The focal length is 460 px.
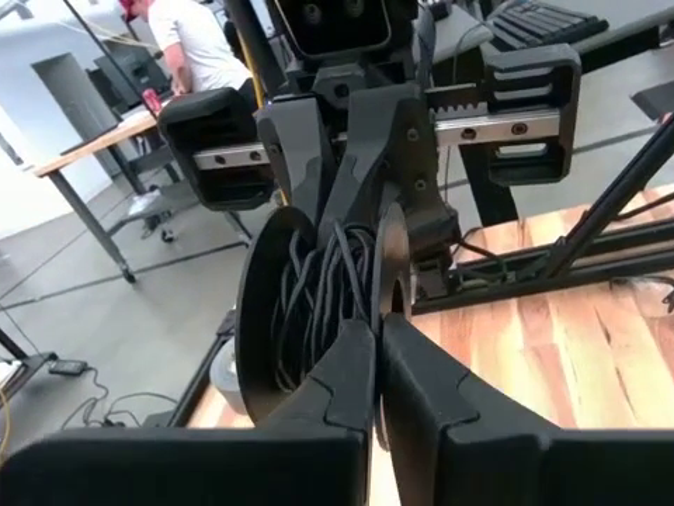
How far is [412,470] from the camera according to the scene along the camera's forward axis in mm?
80

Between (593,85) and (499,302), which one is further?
(593,85)

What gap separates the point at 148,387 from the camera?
2.199 m

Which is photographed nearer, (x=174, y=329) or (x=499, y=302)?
(x=499, y=302)

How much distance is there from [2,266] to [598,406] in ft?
18.886

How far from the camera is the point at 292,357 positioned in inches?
4.87

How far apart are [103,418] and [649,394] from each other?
2290mm

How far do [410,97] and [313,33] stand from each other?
53mm

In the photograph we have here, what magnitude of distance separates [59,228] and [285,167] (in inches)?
230.74

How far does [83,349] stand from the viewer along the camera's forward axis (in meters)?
2.810

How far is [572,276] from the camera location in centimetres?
57.2

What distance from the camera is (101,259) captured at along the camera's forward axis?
3.966 m

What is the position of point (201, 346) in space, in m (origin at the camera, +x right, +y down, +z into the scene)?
(-0.687, 0.474, 2.308)

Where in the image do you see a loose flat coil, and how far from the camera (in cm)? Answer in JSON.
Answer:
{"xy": [315, 302], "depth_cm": 12.9}

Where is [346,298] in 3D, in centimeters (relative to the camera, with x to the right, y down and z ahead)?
(0.3, 1.3, 12.8)

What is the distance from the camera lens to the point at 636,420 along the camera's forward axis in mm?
412

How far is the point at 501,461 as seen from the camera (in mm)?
47

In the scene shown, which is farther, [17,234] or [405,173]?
[17,234]
